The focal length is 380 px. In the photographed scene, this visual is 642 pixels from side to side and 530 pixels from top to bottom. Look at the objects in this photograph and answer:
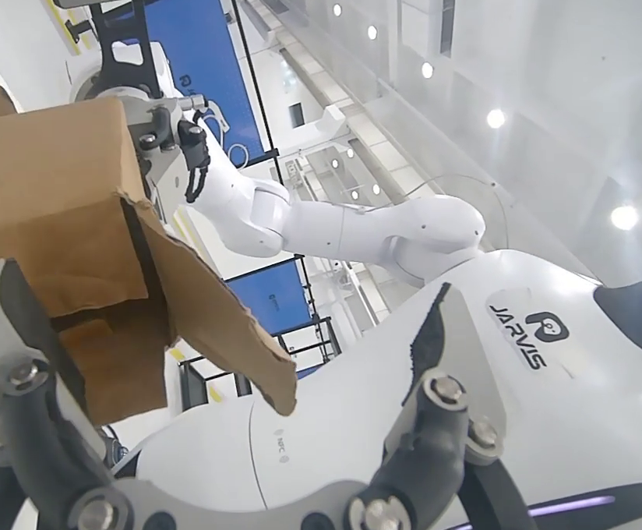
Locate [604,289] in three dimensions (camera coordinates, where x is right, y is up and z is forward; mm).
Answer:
(297, -26, 442)

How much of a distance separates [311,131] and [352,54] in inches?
52.71

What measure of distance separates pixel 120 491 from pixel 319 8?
24.445 ft

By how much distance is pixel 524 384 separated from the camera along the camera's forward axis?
0.358 metres

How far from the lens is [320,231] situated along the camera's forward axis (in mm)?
564

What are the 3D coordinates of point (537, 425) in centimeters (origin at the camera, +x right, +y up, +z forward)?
(18.4, -13.7, 34.9)

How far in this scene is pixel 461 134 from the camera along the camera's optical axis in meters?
5.050

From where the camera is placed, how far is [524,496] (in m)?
0.349

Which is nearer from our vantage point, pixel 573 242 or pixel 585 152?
pixel 585 152

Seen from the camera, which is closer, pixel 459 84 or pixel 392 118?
pixel 459 84

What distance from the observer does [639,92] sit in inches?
128.31

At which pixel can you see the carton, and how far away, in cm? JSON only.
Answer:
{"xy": [0, 218], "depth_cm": 8.5}

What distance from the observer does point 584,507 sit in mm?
342

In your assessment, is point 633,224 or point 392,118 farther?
point 392,118

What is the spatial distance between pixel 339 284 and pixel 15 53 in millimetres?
4638

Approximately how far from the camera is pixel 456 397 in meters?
0.086

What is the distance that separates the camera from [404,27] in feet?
16.465

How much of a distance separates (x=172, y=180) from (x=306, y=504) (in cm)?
15.5
